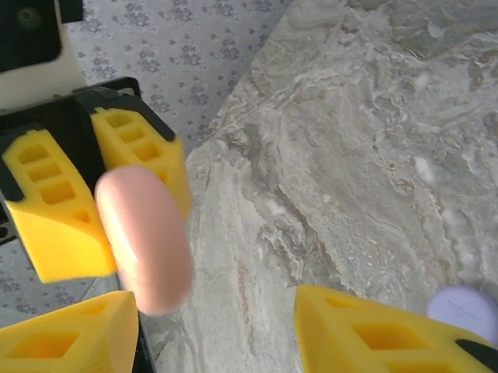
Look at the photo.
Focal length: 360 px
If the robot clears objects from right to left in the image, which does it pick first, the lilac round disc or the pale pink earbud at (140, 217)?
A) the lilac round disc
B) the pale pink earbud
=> A
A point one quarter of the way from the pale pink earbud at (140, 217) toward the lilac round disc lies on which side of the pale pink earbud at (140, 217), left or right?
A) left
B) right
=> B
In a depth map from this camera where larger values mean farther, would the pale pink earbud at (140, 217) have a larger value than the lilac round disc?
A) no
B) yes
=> A
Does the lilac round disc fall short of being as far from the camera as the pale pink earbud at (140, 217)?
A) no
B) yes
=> A
